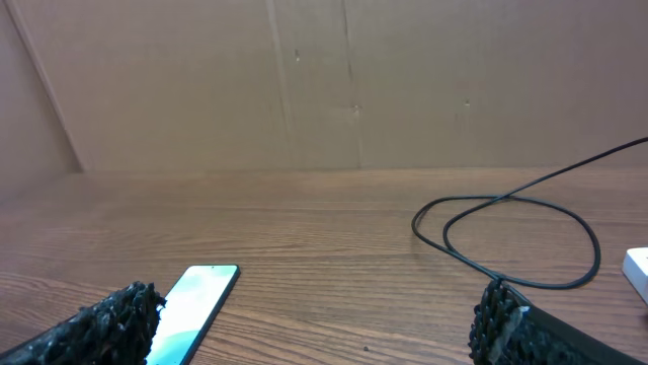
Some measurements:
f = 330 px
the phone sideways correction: 145 mm left
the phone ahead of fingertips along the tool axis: 214 mm
